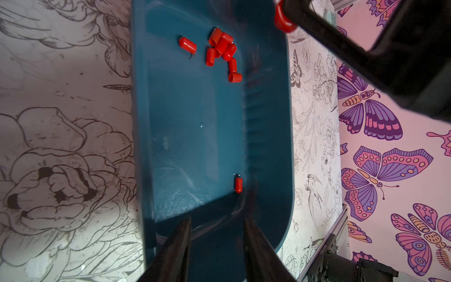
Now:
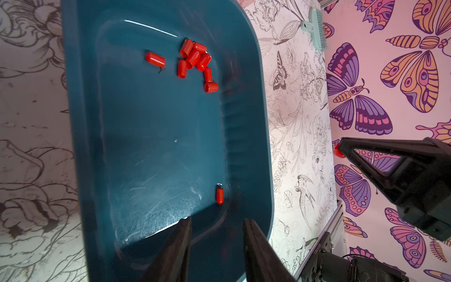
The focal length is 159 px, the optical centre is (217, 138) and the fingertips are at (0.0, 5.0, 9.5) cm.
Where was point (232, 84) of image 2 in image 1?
[254, 76]
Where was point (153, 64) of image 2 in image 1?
[185, 50]
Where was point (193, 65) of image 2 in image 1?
[220, 54]
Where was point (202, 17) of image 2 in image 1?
[231, 7]
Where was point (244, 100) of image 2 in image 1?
[266, 92]
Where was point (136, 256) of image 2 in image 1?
[162, 233]
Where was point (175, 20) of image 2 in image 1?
[207, 9]
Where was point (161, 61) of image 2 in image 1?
[193, 47]
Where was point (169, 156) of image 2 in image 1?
[194, 140]
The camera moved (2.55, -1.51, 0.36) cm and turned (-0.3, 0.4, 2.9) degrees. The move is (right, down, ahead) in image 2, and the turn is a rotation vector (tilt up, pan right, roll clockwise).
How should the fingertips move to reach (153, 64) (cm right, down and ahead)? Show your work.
Same point in image 1: (185, 50)
Lens distortion: small
With the camera's turn undone = (185, 50) rotated by (0.3, -0.4, -2.9) degrees = (179, 51)
Shift in x = 179 − 153 = 26 px
Pixels from centre = 179 − 217 = -38 px
Depth = (focal length × move right − pixels from centre × move ahead) / shift = (159 × 2.55 − (-38) × 0.36) / 26 = (405.45 − (-13.68)) / 26 = 419.13 / 26 = 16.1 cm
Right of the camera ≈ -6.5 cm
Down from the camera ≈ -7.0 cm
From the fingertips = (right, down, depth) − fingertips = (-6.5, -7.0, 16.1) − (0.0, 5.0, 9.5) = (-6.5, -12.0, 6.6) cm
Between the fingers? no
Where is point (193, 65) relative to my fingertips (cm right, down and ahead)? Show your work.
Same point in image 1: (220, 54)
Lens distortion: small
With the camera's turn undone = (220, 54) rotated by (0.3, -0.4, -2.9) degrees = (215, 53)
Shift in x = 215 − 193 = 22 px
Pixels from centre = 215 − 217 = -2 px
Depth = (focal length × move right − pixels from centre × move ahead) / shift = (159 × 2.55 − (-2) × 0.36) / 22 = (405.45 − (-0.72)) / 22 = 406.17 / 22 = 18.5 cm
Right of the camera ≈ -2.7 cm
Down from the camera ≈ -8.0 cm
From the fingertips = (right, down, depth) − fingertips = (-2.7, -8.0, 18.5) − (0.0, 5.0, 9.5) = (-2.7, -13.0, 9.0) cm
Between the fingers? no
